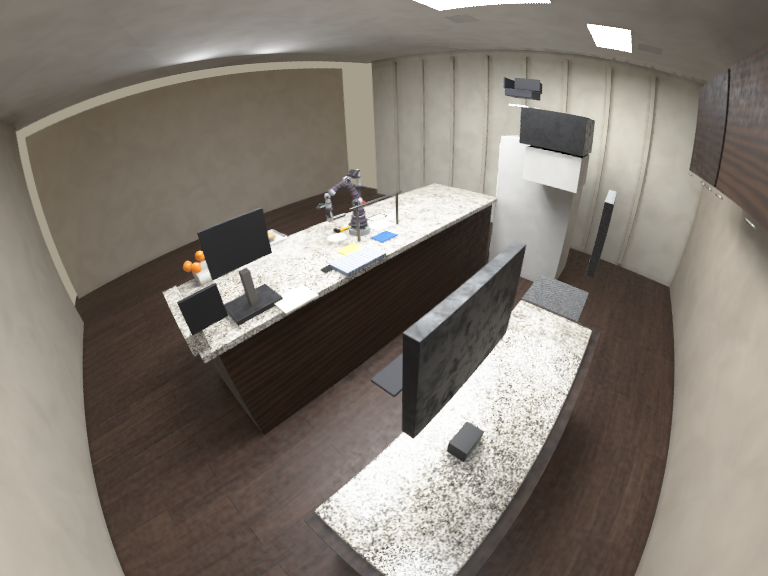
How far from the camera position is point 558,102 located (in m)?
3.20

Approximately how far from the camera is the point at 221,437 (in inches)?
70.49

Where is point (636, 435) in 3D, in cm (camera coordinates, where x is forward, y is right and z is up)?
(155.0, 184.2, -107.6)

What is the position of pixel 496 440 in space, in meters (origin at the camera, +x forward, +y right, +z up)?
(1.040, 0.432, -0.586)

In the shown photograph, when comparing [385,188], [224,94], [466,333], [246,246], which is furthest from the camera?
[385,188]

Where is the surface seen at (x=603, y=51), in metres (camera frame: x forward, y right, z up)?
(2.175, 2.522, 2.717)

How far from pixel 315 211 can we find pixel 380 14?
383.0 cm

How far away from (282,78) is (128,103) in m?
2.90

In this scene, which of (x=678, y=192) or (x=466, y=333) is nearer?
(x=466, y=333)

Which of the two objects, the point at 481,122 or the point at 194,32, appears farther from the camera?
the point at 481,122

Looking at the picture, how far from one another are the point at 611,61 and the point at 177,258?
6.90 m

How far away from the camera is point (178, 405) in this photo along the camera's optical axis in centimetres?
198.3

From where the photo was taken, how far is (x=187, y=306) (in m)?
1.15

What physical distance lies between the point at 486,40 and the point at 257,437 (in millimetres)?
4821

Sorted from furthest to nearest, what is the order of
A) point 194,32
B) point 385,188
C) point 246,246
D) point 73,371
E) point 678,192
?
point 385,188, point 678,192, point 73,371, point 194,32, point 246,246

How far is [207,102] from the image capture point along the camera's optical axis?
13.080 ft

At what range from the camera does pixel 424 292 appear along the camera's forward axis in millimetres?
2732

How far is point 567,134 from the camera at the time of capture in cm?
192.3

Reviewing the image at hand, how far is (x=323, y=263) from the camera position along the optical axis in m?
2.03

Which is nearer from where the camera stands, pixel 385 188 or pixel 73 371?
pixel 73 371

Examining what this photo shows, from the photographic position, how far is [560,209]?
107.28 inches

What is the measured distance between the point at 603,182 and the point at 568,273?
1397 millimetres

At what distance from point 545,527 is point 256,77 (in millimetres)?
6876
